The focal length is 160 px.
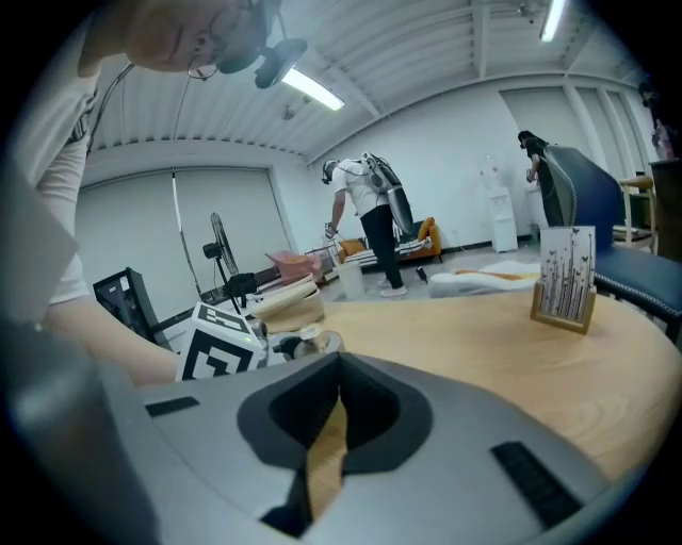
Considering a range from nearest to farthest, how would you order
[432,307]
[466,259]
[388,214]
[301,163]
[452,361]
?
[452,361] < [432,307] < [388,214] < [466,259] < [301,163]

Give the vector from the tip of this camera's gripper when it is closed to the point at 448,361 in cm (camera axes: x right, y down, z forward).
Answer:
(15.8, 7.6, 8.5)

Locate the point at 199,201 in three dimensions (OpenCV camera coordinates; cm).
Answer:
(-211.4, -104.1, 178.9)

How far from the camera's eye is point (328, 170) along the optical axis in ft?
4.820

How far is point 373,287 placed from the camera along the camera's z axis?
6.425 feet

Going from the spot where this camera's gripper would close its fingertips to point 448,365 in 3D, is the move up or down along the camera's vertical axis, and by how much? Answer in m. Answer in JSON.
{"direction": "down", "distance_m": 0.079}

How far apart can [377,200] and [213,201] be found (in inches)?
95.18

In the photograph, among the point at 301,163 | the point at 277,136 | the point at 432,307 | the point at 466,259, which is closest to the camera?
the point at 432,307

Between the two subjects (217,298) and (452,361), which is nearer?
(452,361)

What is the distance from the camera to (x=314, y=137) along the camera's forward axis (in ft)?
8.502

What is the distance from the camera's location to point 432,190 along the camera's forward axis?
2279 millimetres

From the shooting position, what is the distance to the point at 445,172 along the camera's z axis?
6.781 ft

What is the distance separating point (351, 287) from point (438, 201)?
2.043m

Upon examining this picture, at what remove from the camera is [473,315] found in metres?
0.255

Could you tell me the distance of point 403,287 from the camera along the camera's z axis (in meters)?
1.535

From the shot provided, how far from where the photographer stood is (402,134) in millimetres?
2177

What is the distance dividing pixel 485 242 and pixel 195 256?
4.312m

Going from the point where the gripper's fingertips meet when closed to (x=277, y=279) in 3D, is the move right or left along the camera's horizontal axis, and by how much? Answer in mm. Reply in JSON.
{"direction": "left", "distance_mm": 1167}

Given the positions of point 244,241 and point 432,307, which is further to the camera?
point 244,241

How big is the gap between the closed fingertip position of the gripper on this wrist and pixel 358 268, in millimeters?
1679

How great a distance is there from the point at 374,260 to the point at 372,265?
18.0cm

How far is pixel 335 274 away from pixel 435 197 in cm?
226.0

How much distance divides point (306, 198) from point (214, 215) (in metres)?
2.084

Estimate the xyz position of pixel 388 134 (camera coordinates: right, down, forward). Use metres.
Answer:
(0.798, -2.449, 2.290)

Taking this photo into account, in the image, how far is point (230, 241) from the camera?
2.166m

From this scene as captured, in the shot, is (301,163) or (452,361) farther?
(301,163)

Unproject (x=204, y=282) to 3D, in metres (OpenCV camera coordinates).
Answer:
(-1.924, 0.143, 1.814)
